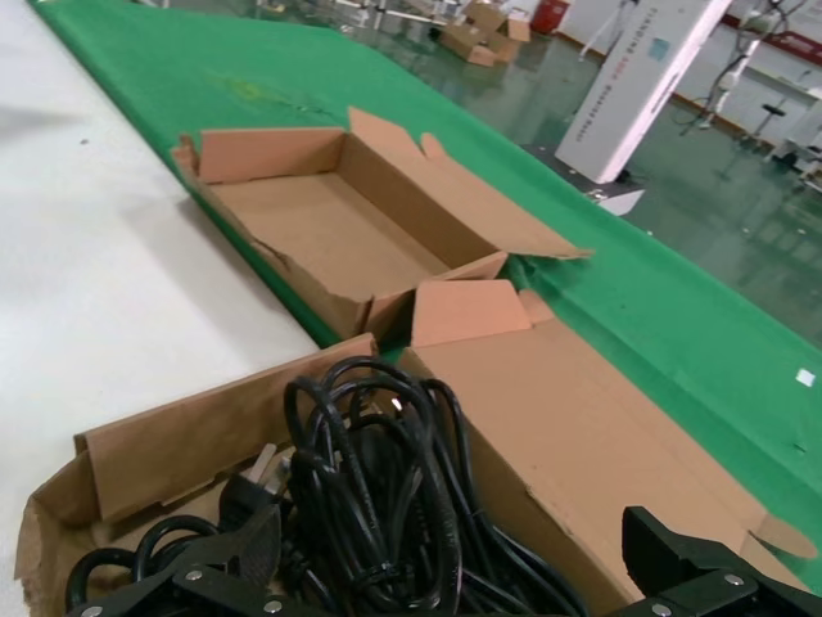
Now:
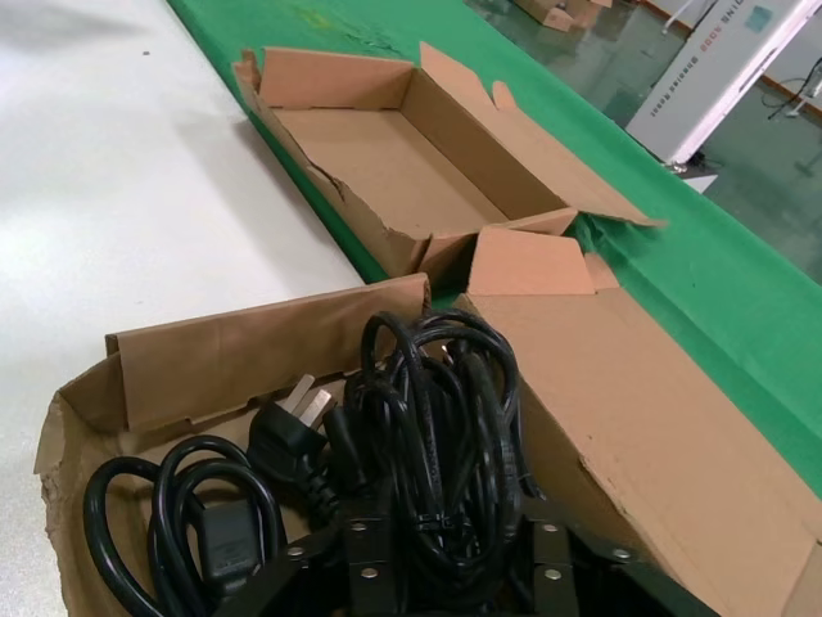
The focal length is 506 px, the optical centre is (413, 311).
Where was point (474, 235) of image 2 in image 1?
[413, 291]
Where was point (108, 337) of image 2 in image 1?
[76, 437]
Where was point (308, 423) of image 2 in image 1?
[274, 490]
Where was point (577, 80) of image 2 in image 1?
[505, 111]
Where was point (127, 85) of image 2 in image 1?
[68, 176]
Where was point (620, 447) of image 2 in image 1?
[565, 472]
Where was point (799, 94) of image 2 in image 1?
[706, 109]
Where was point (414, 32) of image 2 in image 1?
[343, 93]
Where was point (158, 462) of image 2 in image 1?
[133, 548]
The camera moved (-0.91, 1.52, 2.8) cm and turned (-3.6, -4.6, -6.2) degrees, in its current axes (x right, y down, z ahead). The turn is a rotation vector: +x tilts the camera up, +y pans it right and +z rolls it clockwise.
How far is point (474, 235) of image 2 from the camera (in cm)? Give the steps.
Same point in image 1: (413, 291)
Lens distortion: small
Without the rotation = (413, 291) rotated by (3.6, 4.6, 6.2) degrees = (458, 261)
Disparity in y = 261 - 235 = 26 px
Pixels from centre = 261 - 311 = -50 px
Depth = (focal length · move down - pixels from centre · move ahead) / disparity = (506 · 1.52 - (-50) · 2.8) / 26 = (769.12 - (-140)) / 26 = 909.12 / 26 = 35.0 cm
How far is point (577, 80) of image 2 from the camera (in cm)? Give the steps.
Same point in image 1: (505, 111)
Lens distortion: small
Without the rotation = (505, 111) rotated by (3.6, 4.6, 6.2) degrees = (575, 83)
Disparity in y = 83 - 80 = 3 px, too small to triangulate
Estimated depth ≈ 367.0 cm
